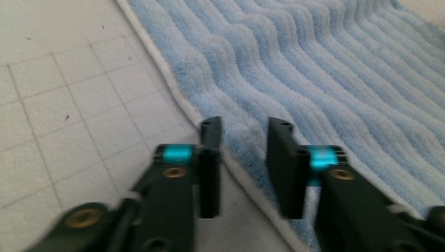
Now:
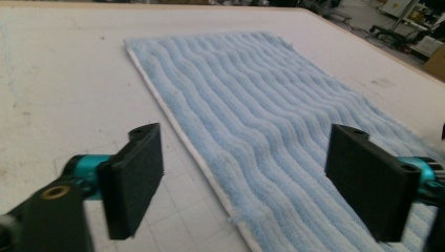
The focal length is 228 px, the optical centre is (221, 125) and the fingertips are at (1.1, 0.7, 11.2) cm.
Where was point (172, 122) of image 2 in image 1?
[130, 17]
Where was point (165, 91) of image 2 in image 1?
out of view
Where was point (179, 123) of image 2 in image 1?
[139, 17]
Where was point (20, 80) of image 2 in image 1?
out of view
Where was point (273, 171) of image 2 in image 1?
[264, 81]
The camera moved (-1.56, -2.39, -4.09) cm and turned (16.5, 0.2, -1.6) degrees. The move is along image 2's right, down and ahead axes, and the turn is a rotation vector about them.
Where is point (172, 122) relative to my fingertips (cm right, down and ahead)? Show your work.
In image 1: (130, 17)
Lens distortion: small
With the camera's turn undone = (130, 17) rotated by (-16.5, -0.2, 1.6) degrees = (139, 87)
Parallax in y = 87 - 122 = -35 px
Pixels from centre = 87 - 125 = -38 px
Depth = (focal length * move down - pixels from centre * move ahead) / parallax = (228 * (-2.39) - (-38) * (-4.09)) / (-35) = (-544.92 - 155.42) / (-35) = -700.34 / (-35) = 20.0 cm
Right of the camera = (x - centre x) * depth / focal length = (172 - 221) * 20.0 / 228 = -4.3 cm
Down from the camera = (y - centre y) * depth / focal length = (122 - 125) * 20.0 / 228 = -0.3 cm
From the fingertips = (right, down, depth) - fingertips = (-4.3, -0.3, 20.0) - (1.1, 0.7, 11.2) = (-5.4, -1.0, 8.8) cm
Is that point where the fingertips would close? no
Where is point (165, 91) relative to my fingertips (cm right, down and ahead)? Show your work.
In image 1: out of view, so can't triangulate
Estimated depth ~ 23.2 cm
Right of the camera = (x - centre x) * depth / focal length = (165 - 221) * 23.2 / 228 = -5.7 cm
Down from the camera = (y - centre y) * depth / focal length = (91 - 125) * 23.2 / 228 = -3.5 cm
From the fingertips = (right, down, depth) - fingertips = (-5.7, -3.5, 23.2) - (1.1, 0.7, 11.2) = (-6.8, -4.2, 12.0) cm
Is that point where the fingertips would close? no
